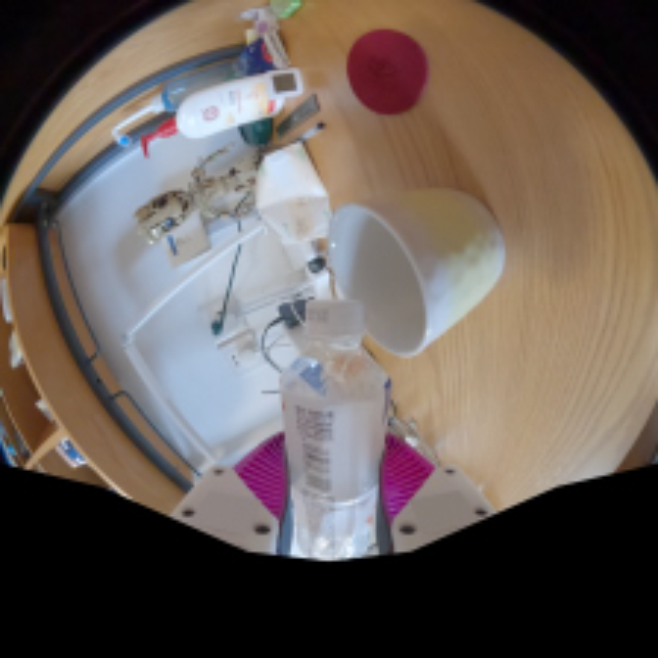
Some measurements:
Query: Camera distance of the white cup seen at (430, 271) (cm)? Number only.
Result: 10.0
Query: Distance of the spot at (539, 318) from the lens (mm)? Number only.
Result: 123
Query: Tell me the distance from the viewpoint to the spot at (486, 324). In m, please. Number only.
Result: 0.172
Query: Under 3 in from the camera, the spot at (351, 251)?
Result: no
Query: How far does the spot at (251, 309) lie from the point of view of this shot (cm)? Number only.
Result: 51.2
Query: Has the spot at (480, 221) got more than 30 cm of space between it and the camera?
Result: no
